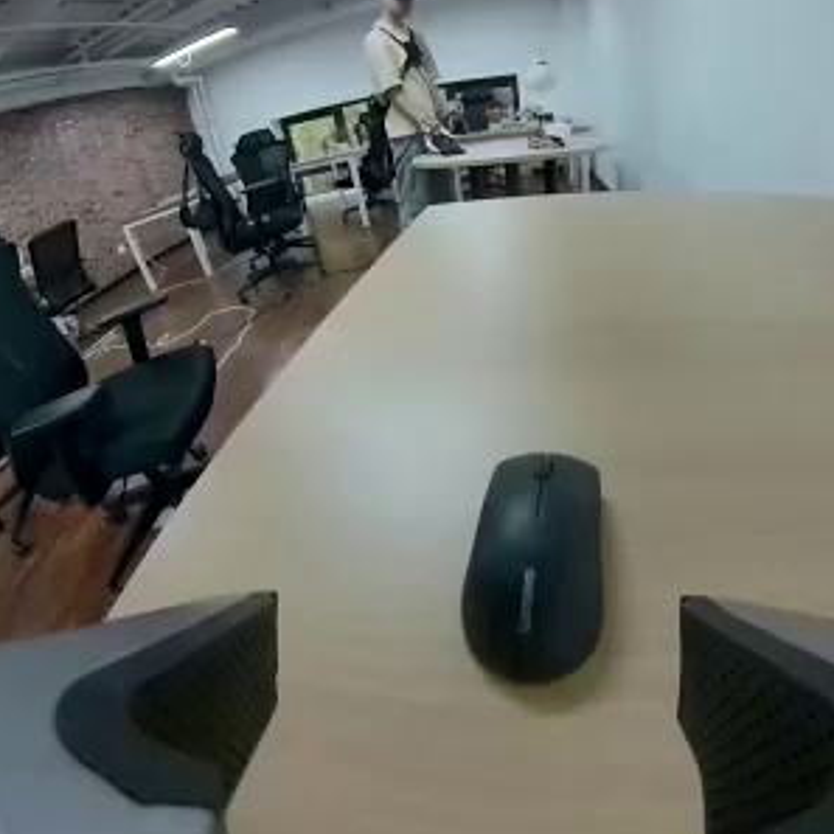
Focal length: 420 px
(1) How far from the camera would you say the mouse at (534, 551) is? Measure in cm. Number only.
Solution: 16.0
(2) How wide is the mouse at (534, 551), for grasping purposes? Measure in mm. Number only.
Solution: 55
